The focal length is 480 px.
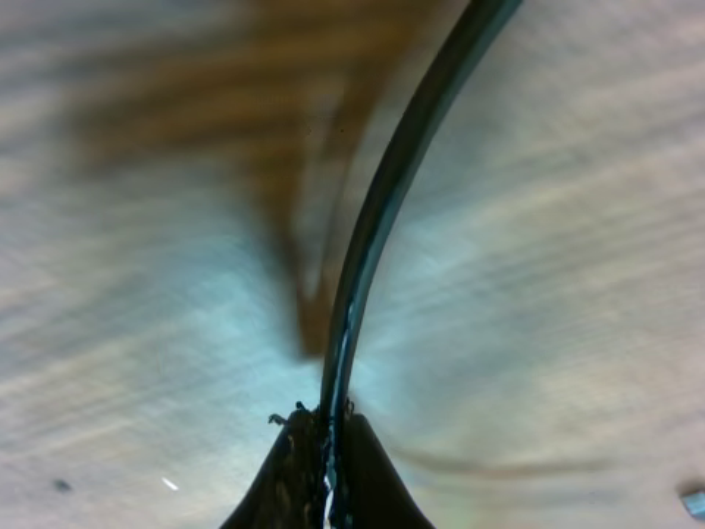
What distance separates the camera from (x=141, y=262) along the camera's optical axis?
3.28 inches

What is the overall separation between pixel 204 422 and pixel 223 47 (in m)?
0.09

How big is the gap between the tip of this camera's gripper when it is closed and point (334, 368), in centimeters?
1.4

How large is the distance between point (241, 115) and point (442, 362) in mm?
69

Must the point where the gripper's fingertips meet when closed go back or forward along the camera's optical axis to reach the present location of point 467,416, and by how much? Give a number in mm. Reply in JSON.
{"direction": "forward", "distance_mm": 27}

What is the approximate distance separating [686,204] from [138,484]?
143 mm

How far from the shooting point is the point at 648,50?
71 millimetres

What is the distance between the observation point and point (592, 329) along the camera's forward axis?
107 mm

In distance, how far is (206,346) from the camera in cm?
9.8

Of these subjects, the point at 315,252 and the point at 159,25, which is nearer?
the point at 159,25

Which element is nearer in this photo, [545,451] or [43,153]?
[43,153]

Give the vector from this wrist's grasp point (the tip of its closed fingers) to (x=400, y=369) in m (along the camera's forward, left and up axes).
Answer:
(0.013, -0.014, 0.011)

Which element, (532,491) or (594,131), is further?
(532,491)

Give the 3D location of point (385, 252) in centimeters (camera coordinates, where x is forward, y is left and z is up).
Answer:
(8.8, -0.6, 0.2)

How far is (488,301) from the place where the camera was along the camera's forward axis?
98mm

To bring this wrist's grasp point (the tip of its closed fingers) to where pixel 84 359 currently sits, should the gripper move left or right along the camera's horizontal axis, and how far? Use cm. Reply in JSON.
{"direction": "left", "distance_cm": 5.2}

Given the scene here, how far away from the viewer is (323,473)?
0.07 metres

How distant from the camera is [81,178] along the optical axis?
7.3cm

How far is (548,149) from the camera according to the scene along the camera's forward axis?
79 mm

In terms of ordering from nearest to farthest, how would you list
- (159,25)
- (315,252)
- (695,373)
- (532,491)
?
1. (159,25)
2. (315,252)
3. (695,373)
4. (532,491)

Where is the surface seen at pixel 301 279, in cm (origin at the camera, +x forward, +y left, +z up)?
(9.0, 1.0, -0.3)

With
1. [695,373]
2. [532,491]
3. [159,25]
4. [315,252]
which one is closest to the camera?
[159,25]

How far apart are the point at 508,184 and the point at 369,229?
2.5 centimetres

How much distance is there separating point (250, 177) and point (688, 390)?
0.12 metres

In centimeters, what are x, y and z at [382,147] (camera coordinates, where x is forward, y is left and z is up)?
(7.5, -0.5, 1.8)

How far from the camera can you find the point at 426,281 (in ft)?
0.31

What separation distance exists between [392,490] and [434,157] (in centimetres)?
5.0
